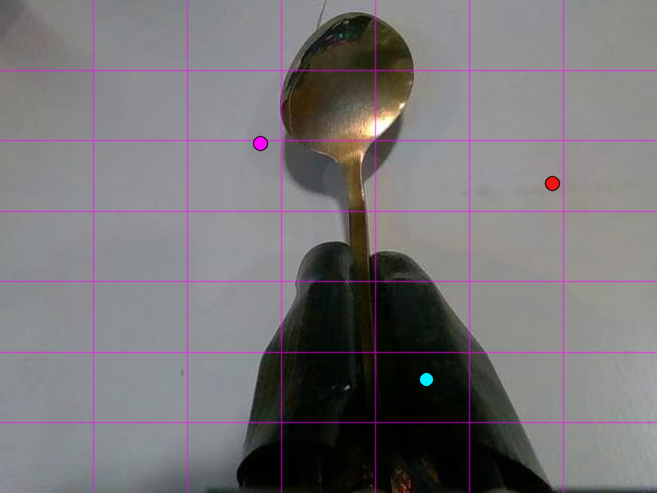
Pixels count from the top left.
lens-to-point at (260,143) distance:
14cm
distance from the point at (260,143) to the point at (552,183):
9cm
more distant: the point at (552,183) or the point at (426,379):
the point at (552,183)
